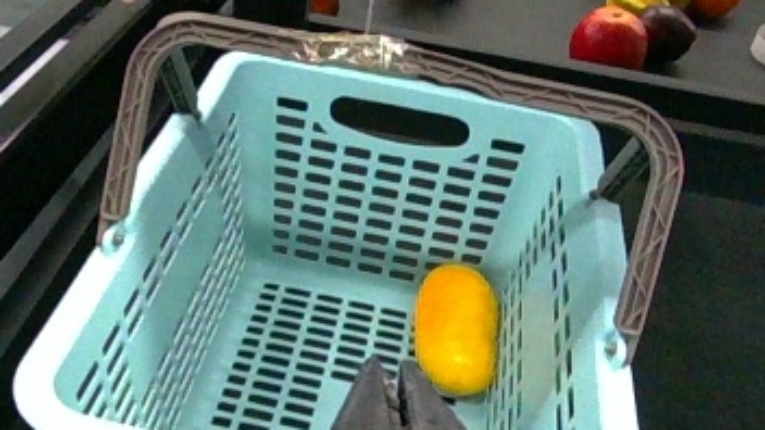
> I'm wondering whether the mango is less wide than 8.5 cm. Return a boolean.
true
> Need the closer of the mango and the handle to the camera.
handle
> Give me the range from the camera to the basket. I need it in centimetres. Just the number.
63.4
